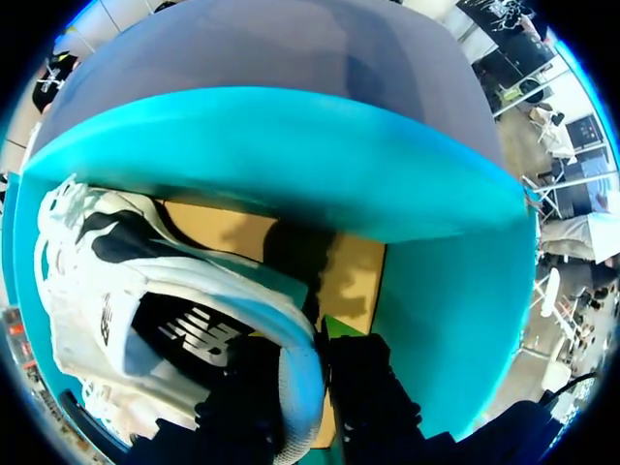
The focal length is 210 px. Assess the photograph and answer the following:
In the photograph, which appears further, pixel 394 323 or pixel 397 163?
pixel 394 323

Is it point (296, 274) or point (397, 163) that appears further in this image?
point (296, 274)

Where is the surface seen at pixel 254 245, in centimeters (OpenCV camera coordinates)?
(-4.5, 0.7, 16.7)

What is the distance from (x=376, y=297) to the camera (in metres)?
0.172

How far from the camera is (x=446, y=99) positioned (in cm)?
19.9

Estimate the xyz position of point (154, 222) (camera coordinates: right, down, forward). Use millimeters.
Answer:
(-127, -12, 134)

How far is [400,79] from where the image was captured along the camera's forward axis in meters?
0.193

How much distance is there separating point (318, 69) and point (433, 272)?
0.801ft

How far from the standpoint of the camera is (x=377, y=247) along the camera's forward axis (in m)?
0.173

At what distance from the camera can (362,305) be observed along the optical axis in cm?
17.1

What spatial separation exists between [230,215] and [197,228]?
0.034m

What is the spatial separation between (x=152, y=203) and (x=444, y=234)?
21.8 centimetres

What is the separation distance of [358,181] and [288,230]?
11.2 centimetres

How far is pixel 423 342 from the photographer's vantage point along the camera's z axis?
0.094 meters

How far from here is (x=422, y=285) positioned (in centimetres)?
11.0

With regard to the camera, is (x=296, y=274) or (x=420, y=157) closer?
(x=420, y=157)

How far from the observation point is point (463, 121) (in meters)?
0.199

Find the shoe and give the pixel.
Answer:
(146, 281)
